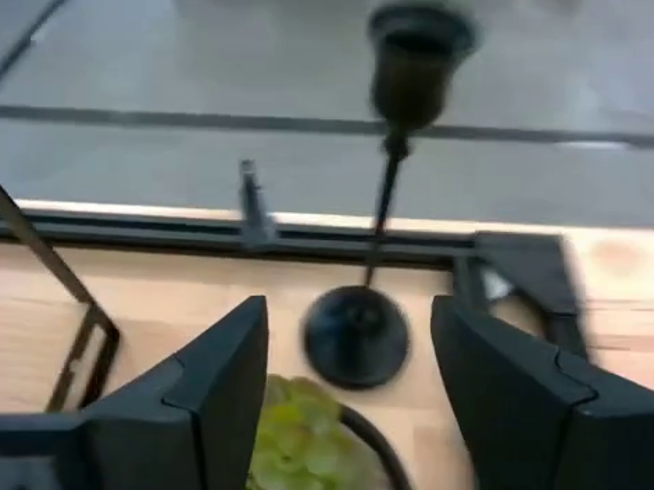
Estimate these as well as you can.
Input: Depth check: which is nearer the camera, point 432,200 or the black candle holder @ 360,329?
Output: the black candle holder @ 360,329
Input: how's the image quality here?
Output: It's fairly blurry and soft overall, with little fine detail visible.
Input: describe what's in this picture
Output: Two dark gripper fingers frame a tall black candle holder on a light wood surface, with a green succulent-like plant at the bottom and a grey paneled area behind.
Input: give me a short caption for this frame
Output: Gripper facing candle holder and plant
